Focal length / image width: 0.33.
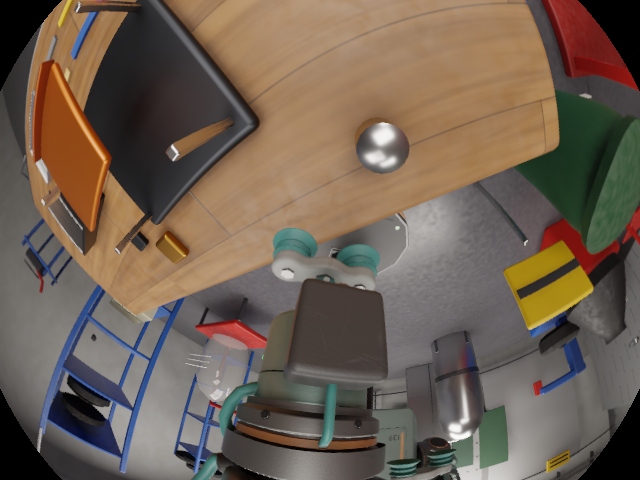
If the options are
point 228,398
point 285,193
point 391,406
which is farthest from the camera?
point 391,406

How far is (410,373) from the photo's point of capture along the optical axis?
10.921 feet

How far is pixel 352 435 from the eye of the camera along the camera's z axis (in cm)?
4.9

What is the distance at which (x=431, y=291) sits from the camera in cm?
173.3

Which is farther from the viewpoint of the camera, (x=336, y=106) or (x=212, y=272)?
(x=212, y=272)

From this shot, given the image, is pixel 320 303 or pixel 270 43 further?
pixel 270 43

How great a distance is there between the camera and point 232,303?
2228mm

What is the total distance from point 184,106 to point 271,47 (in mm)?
114

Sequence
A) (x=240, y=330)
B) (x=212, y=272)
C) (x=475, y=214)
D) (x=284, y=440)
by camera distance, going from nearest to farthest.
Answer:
1. (x=284, y=440)
2. (x=212, y=272)
3. (x=475, y=214)
4. (x=240, y=330)

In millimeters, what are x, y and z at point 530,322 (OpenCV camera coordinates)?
(714, 280, 426)

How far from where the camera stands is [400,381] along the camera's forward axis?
4.086m

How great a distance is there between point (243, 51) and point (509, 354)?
5.802 m

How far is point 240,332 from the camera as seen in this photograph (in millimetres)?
1946

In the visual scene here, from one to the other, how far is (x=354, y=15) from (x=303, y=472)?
29.6 cm

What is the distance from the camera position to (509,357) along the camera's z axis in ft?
9.334

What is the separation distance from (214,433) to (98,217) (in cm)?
562.8

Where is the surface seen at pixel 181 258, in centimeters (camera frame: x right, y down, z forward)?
(-27.1, 3.6, 35.4)

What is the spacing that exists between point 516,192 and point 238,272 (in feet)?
5.455

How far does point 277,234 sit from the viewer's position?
0.146 meters

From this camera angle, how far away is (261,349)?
10.715 ft

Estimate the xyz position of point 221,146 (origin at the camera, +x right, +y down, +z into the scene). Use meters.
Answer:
(-0.110, -0.105, 0.205)

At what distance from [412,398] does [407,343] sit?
63.93 inches
